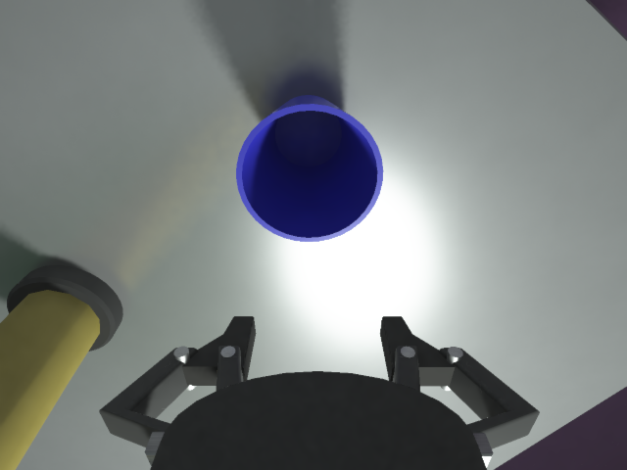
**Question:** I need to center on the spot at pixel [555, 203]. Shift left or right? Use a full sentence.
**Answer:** Horizontally, the spot at pixel [555, 203] is offset from the gripper to the right.

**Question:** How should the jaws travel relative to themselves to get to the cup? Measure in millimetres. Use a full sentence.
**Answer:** Your fingertips get to the cup if you move the hand 5 mm to the left, 0 mm up and 154 mm forward.

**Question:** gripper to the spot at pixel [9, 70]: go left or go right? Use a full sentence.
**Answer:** Measured against the claw, the spot at pixel [9, 70] lies left.

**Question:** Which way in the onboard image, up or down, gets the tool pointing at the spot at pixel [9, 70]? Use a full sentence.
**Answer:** Seen from the hand camera, aiming at the spot at pixel [9, 70] calls for a shift up.

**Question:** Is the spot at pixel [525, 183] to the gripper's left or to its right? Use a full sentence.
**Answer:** Relative to my fingers, the spot at pixel [525, 183] is on my right.

